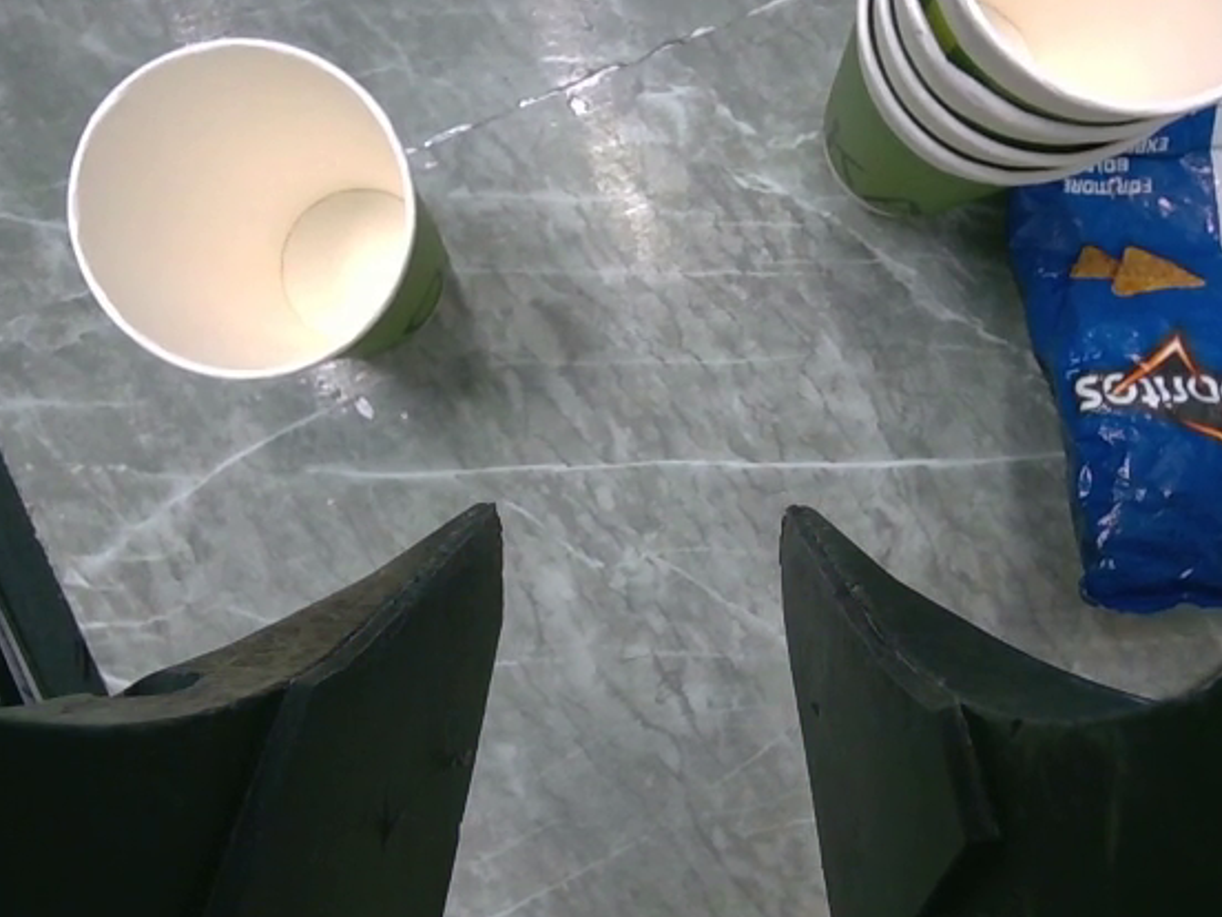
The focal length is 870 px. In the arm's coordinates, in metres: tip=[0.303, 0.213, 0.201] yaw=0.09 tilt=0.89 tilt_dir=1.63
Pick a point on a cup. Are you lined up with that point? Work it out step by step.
Cup: pixel (253, 235)
Where the gripper would land if lowered straight down: (640, 470)
Error right in the picture ≈ -0.136 m
Error up in the picture ≈ 0.083 m
Picture right, in the arm's axes = (cos(yaw), sin(yaw)) = (cos(0.09), sin(0.09)) = (0.996, 0.090)
Picture up, in the arm's axes = (-sin(yaw), cos(yaw)) = (-0.090, 0.996)
Move = error right * picture right + error up * picture up = -0.136 * (0.996, 0.090) + 0.083 * (-0.090, 0.996) = (-0.143, 0.070) m
New position = tip + move = (0.303, 0.213) + (-0.143, 0.070) = (0.160, 0.283) m
Length of the move = sqrt((-0.143)^2 + 0.070^2) = 0.159 m
Lined up (within 0.02 m)? 0.159 >= 0.02, so no
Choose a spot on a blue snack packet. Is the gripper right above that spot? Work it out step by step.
Blue snack packet: pixel (1189, 273)
Where the gripper would land if lowered straight down: (640, 470)
Error right in the picture ≈ 0.194 m
Error up in the picture ≈ 0.072 m
Picture right, in the arm's axes = (cos(yaw), sin(yaw)) = (cos(0.09), sin(0.09)) = (0.996, 0.090)
Picture up, in the arm's axes = (-sin(yaw), cos(yaw)) = (-0.090, 0.996)
Move = error right * picture right + error up * picture up = 0.194 * (0.996, 0.090) + 0.072 * (-0.090, 0.996) = (0.187, 0.089) m
New position = tip + move = (0.303, 0.213) + (0.187, 0.089) = (0.490, 0.302) m
Length of the move = sqrt(0.187^2 + 0.089^2) = 0.207 m
Lined up (within 0.02 m)? 0.207 >= 0.02, so no
